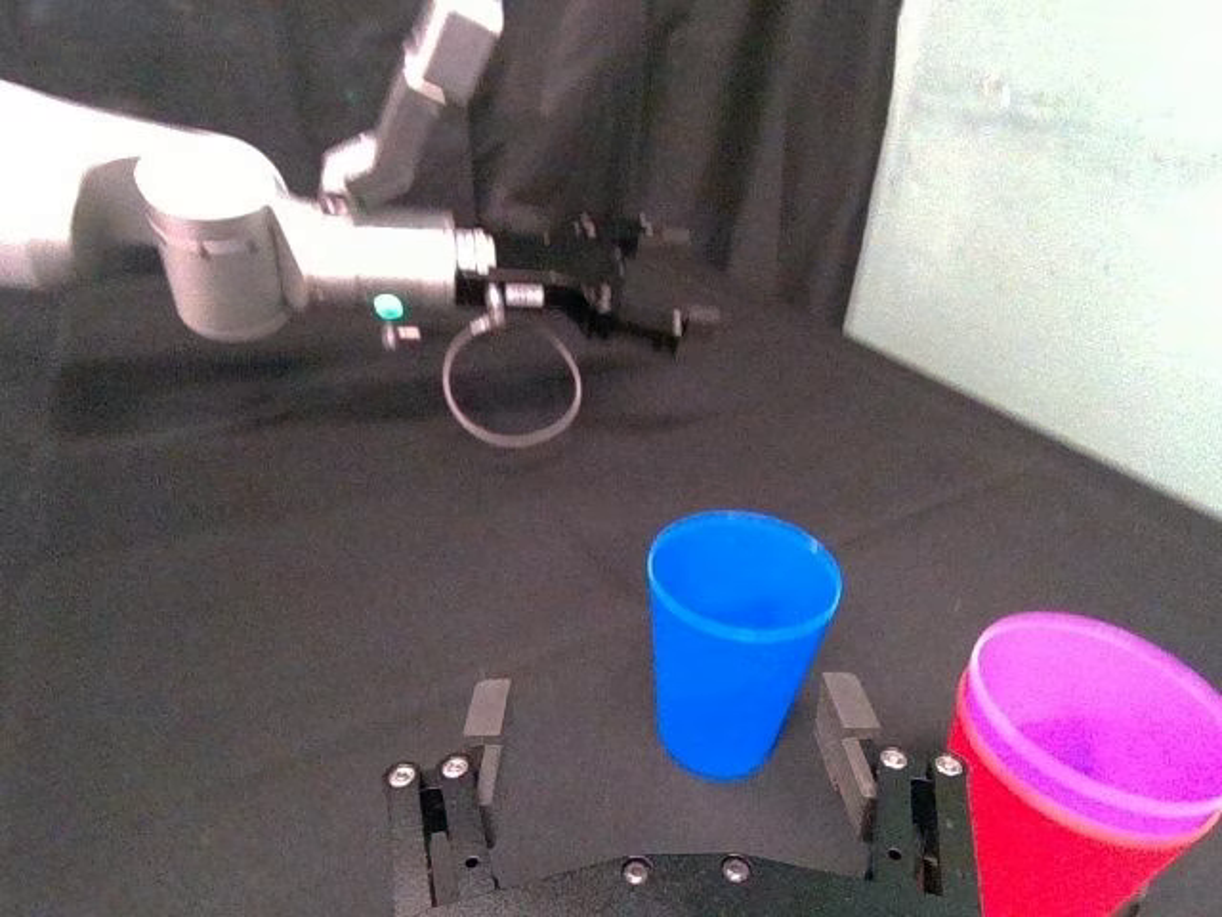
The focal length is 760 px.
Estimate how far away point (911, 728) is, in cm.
30.1
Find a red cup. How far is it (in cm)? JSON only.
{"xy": [1032, 856], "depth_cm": 19.0}
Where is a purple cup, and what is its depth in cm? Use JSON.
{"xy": [1089, 723], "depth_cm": 22.5}
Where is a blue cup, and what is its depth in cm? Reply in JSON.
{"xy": [743, 640], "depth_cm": 22.4}
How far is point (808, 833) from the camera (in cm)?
25.9
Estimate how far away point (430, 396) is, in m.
0.52
